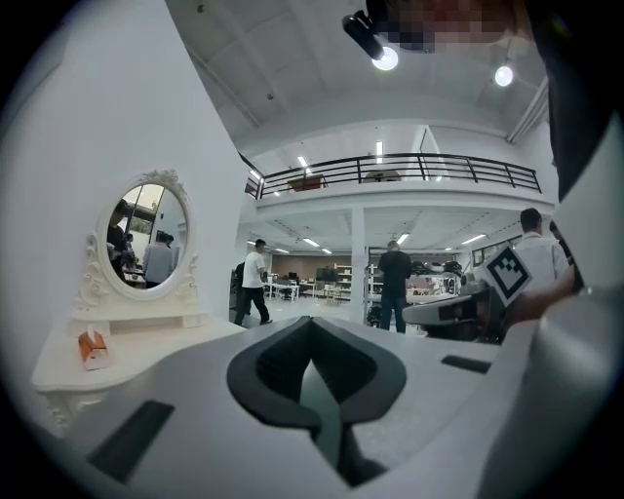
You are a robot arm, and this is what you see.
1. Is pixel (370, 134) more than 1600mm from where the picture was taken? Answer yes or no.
Yes
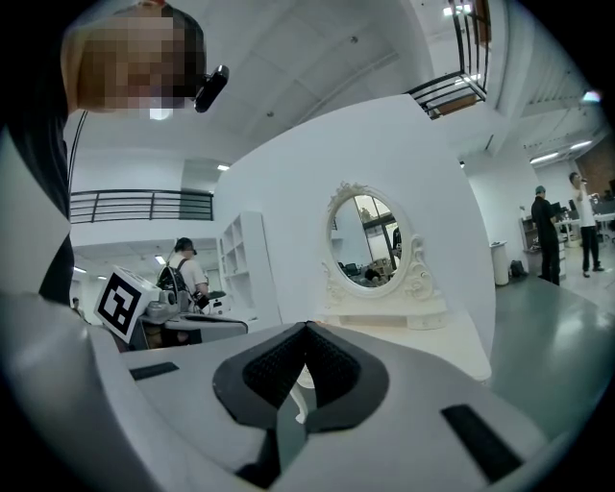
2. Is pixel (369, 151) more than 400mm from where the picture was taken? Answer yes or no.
Yes
